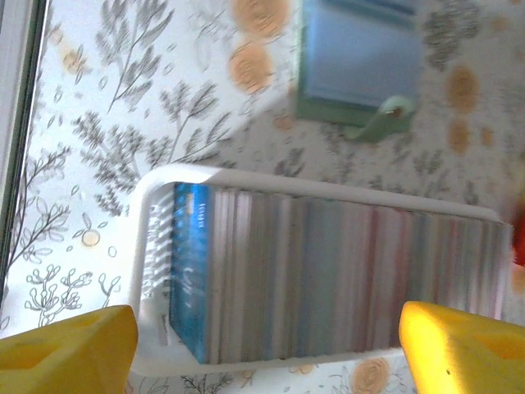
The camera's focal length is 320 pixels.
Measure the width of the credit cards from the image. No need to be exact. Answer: 8 cm
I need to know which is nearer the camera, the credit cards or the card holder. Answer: The credit cards
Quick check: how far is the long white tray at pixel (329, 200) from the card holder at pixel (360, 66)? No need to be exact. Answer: 11 cm
